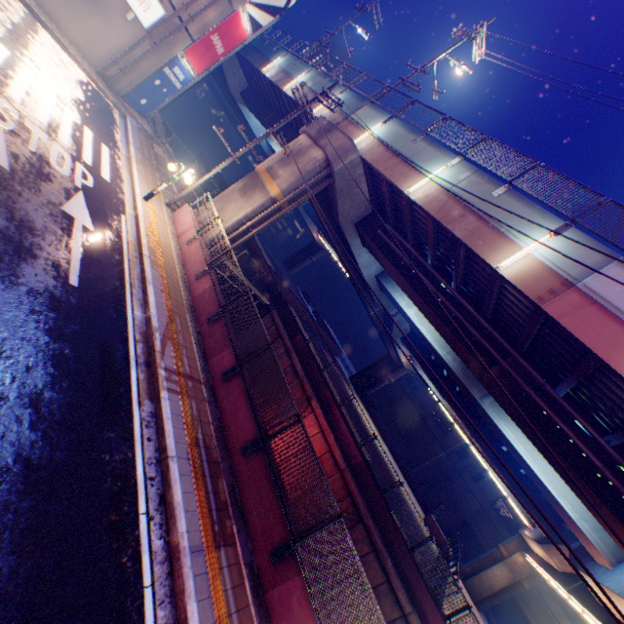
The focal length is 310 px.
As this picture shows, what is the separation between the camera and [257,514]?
717 centimetres

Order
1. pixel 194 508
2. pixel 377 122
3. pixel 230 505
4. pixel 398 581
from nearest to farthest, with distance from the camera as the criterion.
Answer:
pixel 194 508 < pixel 230 505 < pixel 398 581 < pixel 377 122

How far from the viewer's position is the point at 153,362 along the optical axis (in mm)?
7781

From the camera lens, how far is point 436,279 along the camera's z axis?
47.4 feet

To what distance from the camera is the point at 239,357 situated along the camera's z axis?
980cm

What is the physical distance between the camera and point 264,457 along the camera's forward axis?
773 cm

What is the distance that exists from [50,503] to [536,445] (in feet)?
46.2

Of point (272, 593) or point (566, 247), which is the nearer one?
point (272, 593)

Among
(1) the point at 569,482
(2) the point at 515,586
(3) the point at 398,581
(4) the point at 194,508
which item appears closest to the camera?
(4) the point at 194,508

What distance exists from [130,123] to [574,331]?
23333 mm

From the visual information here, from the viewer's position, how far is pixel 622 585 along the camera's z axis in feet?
33.8

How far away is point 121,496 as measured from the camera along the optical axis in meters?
5.19

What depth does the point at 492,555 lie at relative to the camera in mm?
28844

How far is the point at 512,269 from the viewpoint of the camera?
385 inches

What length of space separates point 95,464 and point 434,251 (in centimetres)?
1367

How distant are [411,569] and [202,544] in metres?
12.6

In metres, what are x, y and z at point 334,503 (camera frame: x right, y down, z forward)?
(0.48, 3.99, 6.50)

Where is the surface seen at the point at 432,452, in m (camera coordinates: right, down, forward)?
(16.95, 19.83, 43.91)

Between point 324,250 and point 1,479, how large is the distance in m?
53.8

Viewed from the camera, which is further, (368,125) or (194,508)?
(368,125)

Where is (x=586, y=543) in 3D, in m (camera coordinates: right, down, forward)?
(11.61, 9.80, 13.20)

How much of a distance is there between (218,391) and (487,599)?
34769mm

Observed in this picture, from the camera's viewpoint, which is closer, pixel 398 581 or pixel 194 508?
pixel 194 508
